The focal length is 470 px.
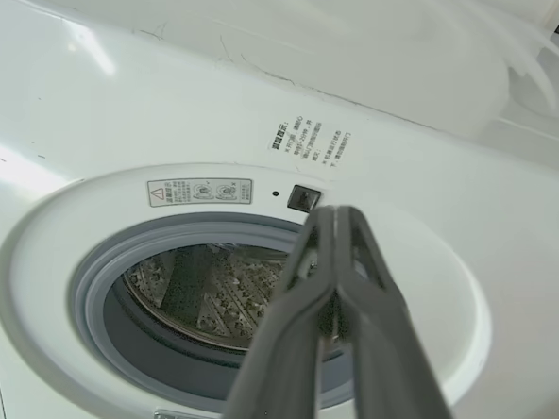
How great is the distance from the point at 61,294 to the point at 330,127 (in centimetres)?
32.8

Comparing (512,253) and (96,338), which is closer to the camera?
(512,253)

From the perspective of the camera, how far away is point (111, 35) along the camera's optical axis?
277 mm

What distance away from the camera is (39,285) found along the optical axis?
1.529 ft

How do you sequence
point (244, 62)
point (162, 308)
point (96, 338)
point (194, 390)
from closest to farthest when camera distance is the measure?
point (244, 62) → point (96, 338) → point (194, 390) → point (162, 308)

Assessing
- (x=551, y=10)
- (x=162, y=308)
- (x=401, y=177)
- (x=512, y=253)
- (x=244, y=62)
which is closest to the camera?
(x=244, y=62)

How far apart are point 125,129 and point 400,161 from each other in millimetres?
186

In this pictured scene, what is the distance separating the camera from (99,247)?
42.5 cm

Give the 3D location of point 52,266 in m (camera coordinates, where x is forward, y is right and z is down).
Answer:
(0.447, -0.206, 0.051)

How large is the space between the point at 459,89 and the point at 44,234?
36.8cm

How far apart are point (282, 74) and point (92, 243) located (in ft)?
0.79

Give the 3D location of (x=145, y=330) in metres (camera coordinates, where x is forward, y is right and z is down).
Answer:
(0.599, -0.164, 0.149)

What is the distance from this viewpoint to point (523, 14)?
79.7 cm

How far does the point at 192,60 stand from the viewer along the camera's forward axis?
0.28m

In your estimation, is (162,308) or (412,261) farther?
(162,308)

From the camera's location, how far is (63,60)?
0.29m

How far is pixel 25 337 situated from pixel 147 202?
0.26 metres

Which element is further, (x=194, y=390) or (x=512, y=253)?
(x=194, y=390)

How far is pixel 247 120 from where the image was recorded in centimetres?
30.4

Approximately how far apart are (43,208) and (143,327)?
25.5 centimetres

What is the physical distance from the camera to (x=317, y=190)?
0.36 m

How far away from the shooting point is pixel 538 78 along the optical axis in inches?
18.74

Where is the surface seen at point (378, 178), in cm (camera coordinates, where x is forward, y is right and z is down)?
(32.5, 7.0, -2.2)
